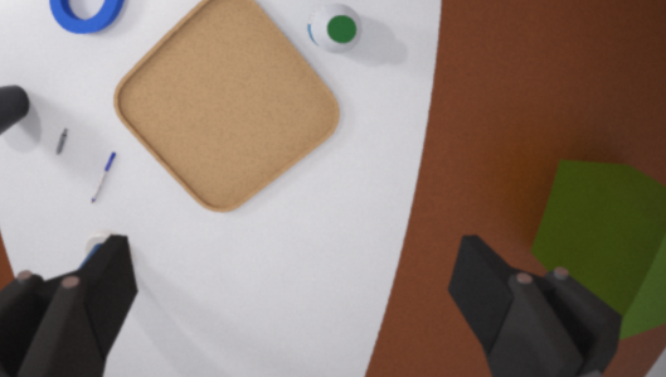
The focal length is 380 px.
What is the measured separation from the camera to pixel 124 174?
0.53 m

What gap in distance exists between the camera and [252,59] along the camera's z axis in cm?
48.2

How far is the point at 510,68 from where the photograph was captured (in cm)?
144.0

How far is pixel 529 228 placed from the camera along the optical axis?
1.80 metres

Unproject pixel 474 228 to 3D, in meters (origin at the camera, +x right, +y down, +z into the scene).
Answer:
(0.671, 0.196, 1.742)

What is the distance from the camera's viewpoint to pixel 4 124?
0.39 meters

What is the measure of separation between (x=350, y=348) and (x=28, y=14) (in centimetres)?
83.2

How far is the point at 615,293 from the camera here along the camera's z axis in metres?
1.23

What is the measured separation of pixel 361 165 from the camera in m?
0.57

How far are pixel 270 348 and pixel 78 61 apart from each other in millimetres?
620

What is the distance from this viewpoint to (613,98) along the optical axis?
1.57 m

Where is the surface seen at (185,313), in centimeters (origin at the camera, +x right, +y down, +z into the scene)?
(-26.7, 23.8, 65.4)

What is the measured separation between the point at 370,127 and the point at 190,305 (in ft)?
1.46
